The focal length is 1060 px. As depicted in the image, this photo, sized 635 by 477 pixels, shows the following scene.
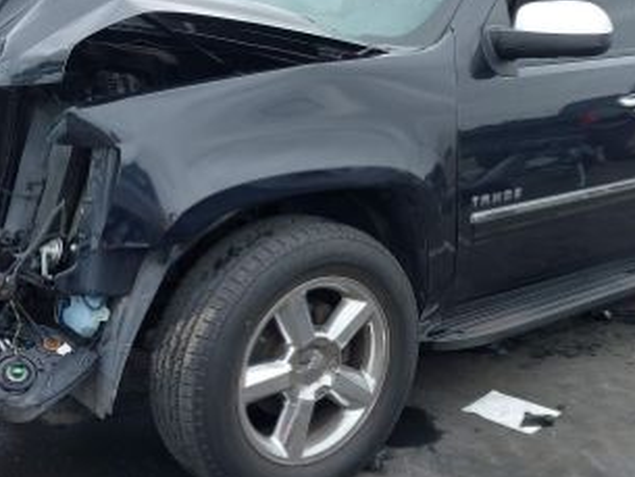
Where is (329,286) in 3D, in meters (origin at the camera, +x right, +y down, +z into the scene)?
(0.04, 0.14, 3.16)

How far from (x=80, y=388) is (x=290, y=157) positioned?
2.86 ft

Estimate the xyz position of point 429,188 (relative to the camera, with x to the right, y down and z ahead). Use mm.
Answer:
(358, -159, 3362)

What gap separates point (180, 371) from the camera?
2.94m

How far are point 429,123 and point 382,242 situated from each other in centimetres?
42

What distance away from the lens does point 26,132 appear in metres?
3.33

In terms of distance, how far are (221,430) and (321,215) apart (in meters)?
0.73

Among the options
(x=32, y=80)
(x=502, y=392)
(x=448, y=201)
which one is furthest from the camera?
(x=502, y=392)

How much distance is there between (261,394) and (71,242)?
688mm

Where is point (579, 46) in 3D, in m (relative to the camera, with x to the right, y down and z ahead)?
(0.86, -0.63, 3.41)

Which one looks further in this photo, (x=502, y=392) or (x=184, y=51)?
(x=502, y=392)

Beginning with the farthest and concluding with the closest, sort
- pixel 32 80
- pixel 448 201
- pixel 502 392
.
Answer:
pixel 502 392 > pixel 448 201 > pixel 32 80

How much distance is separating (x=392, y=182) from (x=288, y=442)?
842mm

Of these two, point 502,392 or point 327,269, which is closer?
point 327,269

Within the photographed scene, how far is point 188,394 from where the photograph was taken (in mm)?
2939

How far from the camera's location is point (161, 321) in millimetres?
3060

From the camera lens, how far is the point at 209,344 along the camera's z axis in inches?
115

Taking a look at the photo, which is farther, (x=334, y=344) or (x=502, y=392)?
(x=502, y=392)

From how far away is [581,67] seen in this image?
3806mm

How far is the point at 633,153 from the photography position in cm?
404

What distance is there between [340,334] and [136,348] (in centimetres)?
61

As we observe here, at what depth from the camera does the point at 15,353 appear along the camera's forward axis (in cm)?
300

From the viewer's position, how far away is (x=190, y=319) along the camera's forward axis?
2.95 m
